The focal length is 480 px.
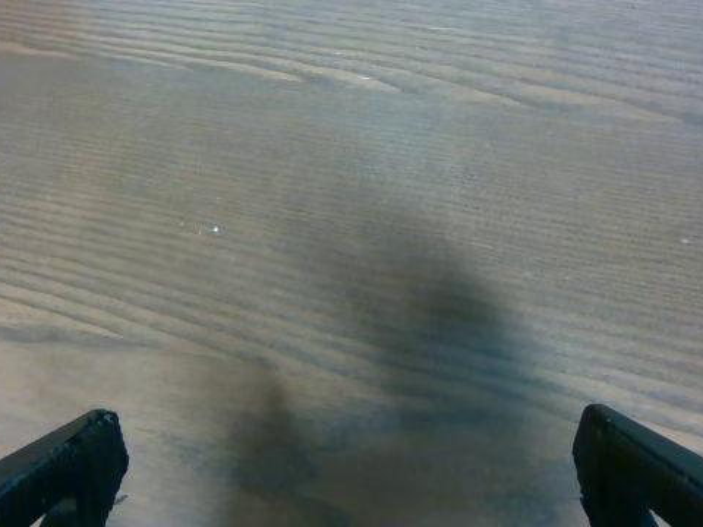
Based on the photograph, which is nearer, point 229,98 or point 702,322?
point 702,322

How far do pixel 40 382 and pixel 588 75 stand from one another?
0.333 m

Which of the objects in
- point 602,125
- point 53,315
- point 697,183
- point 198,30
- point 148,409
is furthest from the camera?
point 198,30

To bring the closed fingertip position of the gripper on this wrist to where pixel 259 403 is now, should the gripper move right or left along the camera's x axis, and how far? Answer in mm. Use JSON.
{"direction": "left", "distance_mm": 33}

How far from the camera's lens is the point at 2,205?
0.244 metres

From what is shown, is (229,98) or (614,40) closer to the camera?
(229,98)

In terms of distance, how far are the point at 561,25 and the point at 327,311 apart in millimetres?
256

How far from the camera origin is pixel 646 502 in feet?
0.214

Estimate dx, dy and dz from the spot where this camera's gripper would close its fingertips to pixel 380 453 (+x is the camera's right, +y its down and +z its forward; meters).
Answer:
(0.015, 0.038, 0.084)

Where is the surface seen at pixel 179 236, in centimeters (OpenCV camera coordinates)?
(-8.5, -1.3, 23.2)

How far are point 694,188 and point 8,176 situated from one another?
363mm

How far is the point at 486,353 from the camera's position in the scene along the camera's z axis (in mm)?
199

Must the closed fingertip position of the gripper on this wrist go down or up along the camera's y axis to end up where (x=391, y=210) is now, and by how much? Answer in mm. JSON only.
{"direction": "up", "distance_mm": 61}

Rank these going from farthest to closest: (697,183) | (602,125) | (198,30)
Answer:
(198,30) > (602,125) > (697,183)

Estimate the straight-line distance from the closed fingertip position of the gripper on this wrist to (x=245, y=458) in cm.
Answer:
9.9

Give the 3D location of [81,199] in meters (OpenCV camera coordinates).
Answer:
(-0.142, -0.034, 0.245)

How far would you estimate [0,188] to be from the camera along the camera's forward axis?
25.0cm

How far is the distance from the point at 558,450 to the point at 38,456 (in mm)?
89

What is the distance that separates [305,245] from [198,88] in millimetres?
137

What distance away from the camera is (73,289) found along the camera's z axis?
0.713ft

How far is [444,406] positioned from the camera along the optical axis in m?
0.188

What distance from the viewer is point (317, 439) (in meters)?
0.182

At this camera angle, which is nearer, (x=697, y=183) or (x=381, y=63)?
(x=697, y=183)

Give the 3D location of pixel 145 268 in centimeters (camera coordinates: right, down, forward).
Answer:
(-9.8, 0.2, 22.3)

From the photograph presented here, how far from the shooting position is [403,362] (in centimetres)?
19.8

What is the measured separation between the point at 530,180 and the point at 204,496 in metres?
0.209

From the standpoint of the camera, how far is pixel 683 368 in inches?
7.68
